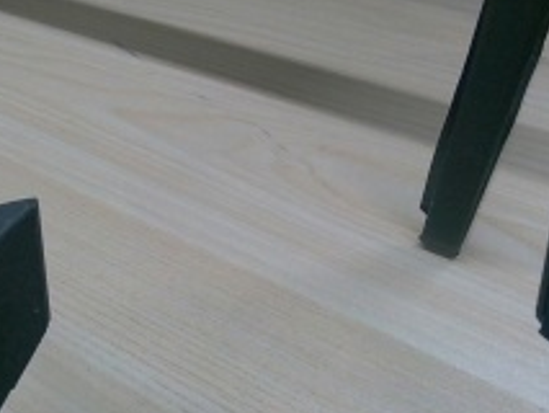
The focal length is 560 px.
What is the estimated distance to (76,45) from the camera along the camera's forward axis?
0.229 m

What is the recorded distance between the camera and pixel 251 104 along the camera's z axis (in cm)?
19.7

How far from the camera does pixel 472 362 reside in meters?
0.114

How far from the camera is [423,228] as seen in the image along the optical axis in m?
0.136

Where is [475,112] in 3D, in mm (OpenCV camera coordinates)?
(39, -19, 112)

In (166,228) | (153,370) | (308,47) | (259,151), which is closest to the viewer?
(153,370)

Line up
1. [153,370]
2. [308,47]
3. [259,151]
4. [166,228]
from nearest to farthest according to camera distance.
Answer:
[153,370] < [166,228] < [259,151] < [308,47]

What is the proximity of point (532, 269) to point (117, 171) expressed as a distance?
11.0 cm

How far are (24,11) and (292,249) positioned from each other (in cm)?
20.3

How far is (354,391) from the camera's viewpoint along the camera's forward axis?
107 mm

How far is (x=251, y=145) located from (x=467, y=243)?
6.9 cm

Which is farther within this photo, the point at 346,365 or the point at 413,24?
the point at 413,24

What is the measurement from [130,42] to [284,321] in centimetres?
16.3

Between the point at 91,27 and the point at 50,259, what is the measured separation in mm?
155

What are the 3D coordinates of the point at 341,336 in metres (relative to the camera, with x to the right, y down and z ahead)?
(0.013, 0.026, 0.116)

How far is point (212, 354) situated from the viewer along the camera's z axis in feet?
0.361

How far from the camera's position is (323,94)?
0.679ft

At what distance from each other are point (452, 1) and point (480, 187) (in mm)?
227

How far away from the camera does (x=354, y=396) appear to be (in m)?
0.106

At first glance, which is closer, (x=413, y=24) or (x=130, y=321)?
(x=130, y=321)

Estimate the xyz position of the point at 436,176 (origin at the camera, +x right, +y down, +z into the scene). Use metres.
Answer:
(0.035, -0.007, 0.125)

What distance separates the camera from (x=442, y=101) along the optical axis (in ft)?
0.683

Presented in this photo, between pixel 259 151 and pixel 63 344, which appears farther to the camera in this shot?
pixel 259 151
